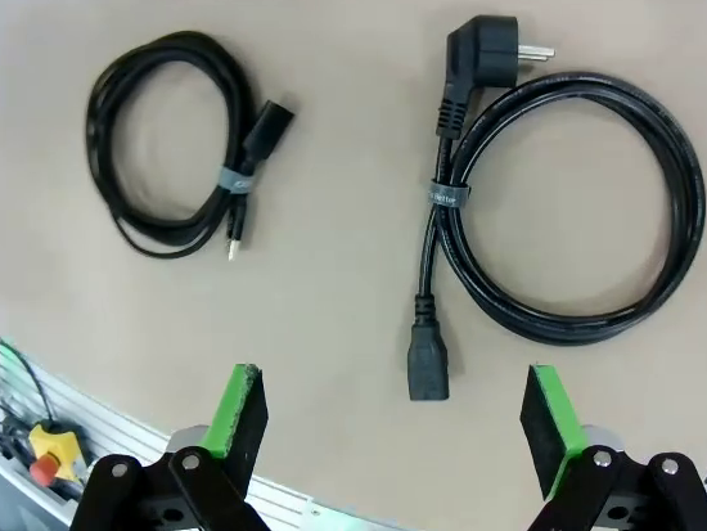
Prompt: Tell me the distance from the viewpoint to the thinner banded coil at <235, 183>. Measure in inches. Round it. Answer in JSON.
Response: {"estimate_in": 10}

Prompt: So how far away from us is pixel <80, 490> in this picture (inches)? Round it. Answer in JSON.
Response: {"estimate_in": 26}

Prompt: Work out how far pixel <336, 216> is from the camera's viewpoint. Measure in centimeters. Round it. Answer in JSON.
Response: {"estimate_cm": 27}

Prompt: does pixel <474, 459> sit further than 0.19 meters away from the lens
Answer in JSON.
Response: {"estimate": true}

